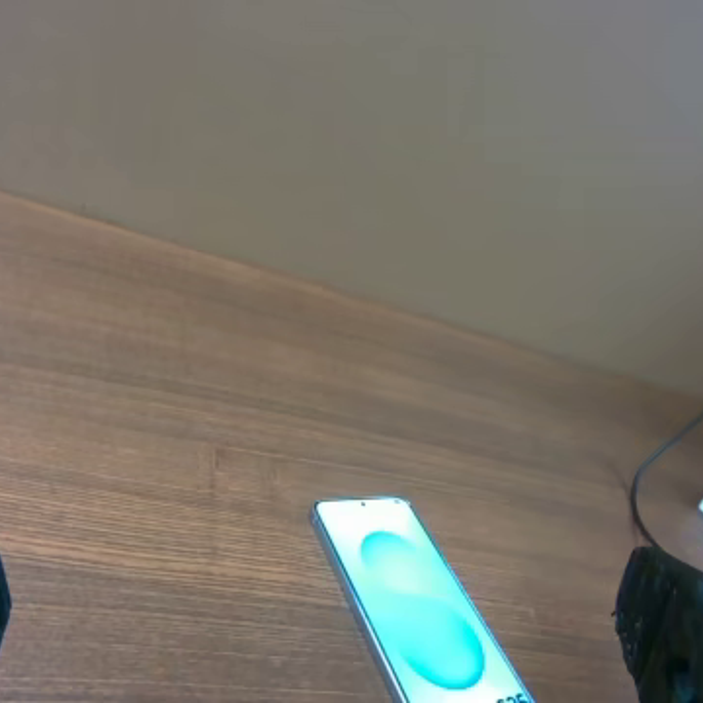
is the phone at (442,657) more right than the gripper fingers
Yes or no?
yes

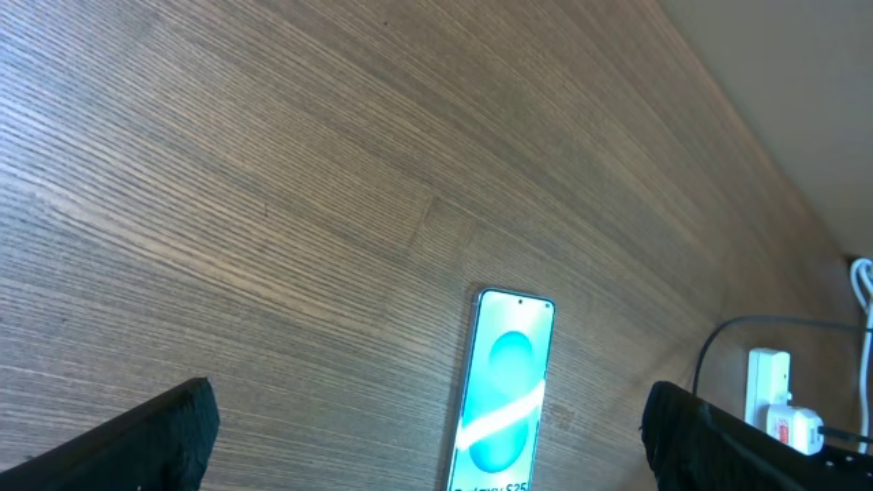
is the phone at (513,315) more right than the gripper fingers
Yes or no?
yes

